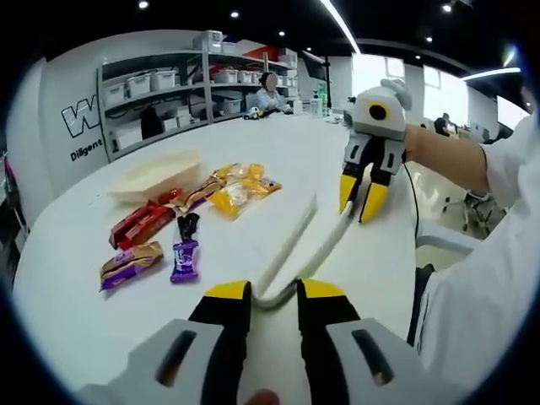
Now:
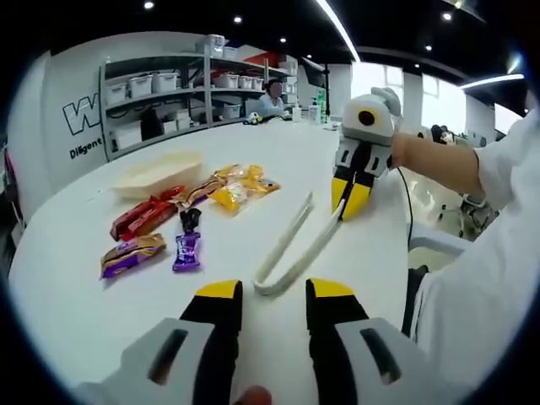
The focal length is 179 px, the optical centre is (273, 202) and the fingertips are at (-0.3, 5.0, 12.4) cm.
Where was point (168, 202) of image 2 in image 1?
[165, 207]
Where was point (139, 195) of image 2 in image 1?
[137, 199]
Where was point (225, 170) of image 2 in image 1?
[225, 169]
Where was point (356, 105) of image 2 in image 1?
[366, 98]
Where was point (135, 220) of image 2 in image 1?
[132, 227]
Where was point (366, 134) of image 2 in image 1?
[378, 129]
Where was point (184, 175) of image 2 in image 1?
[182, 176]
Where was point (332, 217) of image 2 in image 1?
[340, 219]
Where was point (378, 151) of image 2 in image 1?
[392, 146]
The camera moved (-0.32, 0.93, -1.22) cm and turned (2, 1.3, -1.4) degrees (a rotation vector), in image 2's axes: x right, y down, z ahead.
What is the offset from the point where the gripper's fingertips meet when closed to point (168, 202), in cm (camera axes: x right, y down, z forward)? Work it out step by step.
Match in image 1: (165, 207)
Lens distortion: too large to triangulate
Depth by eye ≈ 20.7 cm
Right of the camera ≈ -13.9 cm
Down from the camera ≈ 0.1 cm
From the fingertips = (right, down, depth) − fingertips = (-13.9, 0.1, 20.7) − (-0.3, 5.0, 12.4) = (-13.6, -4.9, 8.3) cm
Would closing now pinch that exact spot? no
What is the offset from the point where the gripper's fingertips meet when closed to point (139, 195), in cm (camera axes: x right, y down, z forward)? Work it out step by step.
Match in image 1: (137, 199)
Lens distortion: too large to triangulate
Depth by eye ≈ 23.1 cm
Right of the camera ≈ -21.9 cm
Down from the camera ≈ -1.1 cm
From the fingertips = (right, down, depth) − fingertips = (-21.9, -1.1, 23.1) − (-0.3, 5.0, 12.4) = (-21.6, -6.1, 10.7) cm
Would closing now pinch that exact spot? no
